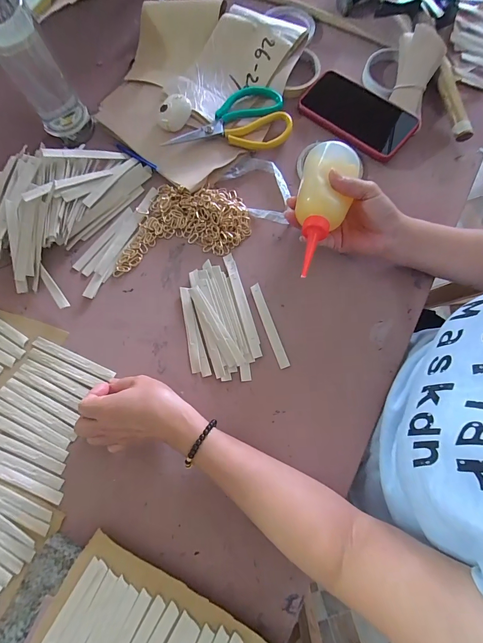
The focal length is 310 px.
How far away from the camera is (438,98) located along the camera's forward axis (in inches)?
18.00

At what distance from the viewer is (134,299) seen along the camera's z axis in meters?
0.422

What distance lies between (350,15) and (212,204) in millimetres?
415

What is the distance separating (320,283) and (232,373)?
0.167 m

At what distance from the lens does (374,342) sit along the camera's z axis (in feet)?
1.312

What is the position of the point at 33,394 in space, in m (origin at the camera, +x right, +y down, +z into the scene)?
(-0.263, 0.092, 0.395)

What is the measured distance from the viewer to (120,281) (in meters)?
0.427

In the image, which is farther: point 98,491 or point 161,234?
point 161,234

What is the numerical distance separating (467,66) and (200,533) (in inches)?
29.97

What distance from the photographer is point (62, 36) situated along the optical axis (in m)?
0.439

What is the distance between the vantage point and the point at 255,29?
1.530ft

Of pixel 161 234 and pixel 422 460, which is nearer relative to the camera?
pixel 422 460

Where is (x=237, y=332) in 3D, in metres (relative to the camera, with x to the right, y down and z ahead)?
(-0.005, 0.015, 0.400)

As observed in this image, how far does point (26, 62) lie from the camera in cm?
38.3

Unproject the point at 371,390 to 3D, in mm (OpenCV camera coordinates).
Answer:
(160, 86, 385)

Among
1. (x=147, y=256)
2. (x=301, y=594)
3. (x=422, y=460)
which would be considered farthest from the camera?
(x=147, y=256)

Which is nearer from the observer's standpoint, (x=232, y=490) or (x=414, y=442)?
(x=414, y=442)

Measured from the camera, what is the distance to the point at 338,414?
37.9cm

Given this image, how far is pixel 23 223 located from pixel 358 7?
61.7 centimetres

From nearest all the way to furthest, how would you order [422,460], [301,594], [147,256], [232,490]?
[422,460] < [232,490] < [301,594] < [147,256]

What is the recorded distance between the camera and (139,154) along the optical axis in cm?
45.7

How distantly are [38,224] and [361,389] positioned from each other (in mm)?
465

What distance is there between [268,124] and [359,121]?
0.135 metres
